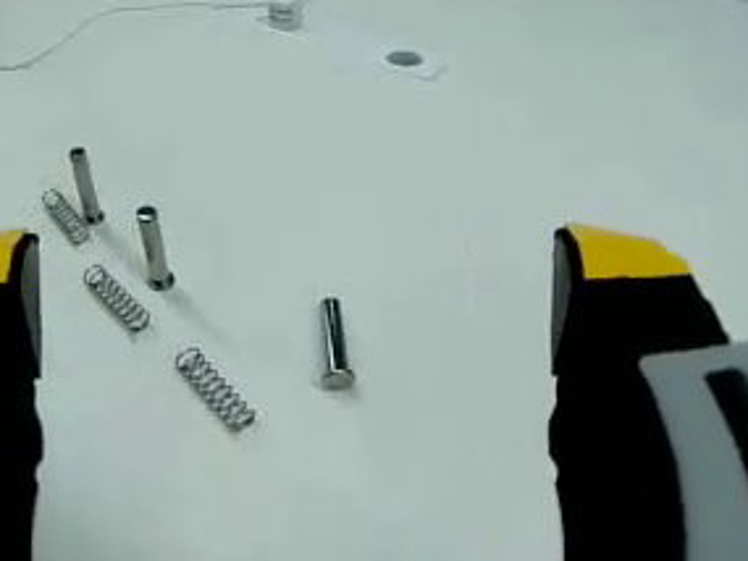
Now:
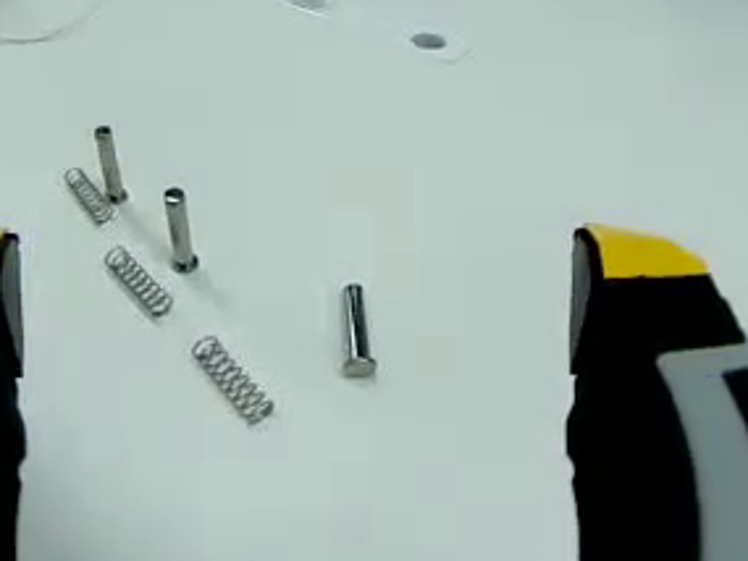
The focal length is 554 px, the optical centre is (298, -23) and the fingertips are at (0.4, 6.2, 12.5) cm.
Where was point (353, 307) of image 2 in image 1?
[331, 321]
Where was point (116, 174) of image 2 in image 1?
[92, 195]
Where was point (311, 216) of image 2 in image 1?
[286, 232]
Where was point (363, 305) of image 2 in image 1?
[341, 318]
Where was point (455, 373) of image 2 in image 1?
[435, 382]
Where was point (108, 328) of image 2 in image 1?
[89, 344]
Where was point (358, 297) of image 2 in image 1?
[335, 310]
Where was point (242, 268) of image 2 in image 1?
[220, 284]
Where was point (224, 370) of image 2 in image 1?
[207, 381]
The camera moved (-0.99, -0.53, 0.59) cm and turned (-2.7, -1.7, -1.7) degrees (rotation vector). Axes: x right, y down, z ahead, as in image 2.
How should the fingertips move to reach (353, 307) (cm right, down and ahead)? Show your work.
Match in image 1: (331, 321)
Lens distortion: too large to triangulate
Depth by eye ~ 26.1 cm
Right of the camera ~ 3.0 cm
Down from the camera ~ 17.9 cm
Offset = (right, down, depth) - fingertips = (3.0, 17.9, 26.1) - (0.4, 6.2, 12.5) = (2.6, 11.7, 13.6) cm
Is that point where the fingertips would close? no
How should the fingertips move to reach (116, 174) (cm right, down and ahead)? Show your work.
Match in image 1: (92, 195)
Lens distortion: too large to triangulate
Depth by eye ~ 34.5 cm
Right of the camera ~ -12.3 cm
Down from the camera ~ 13.4 cm
Offset = (right, down, depth) - fingertips = (-12.3, 13.4, 34.5) - (0.4, 6.2, 12.5) = (-12.7, 7.2, 22.0) cm
Is that point where the fingertips would close? no
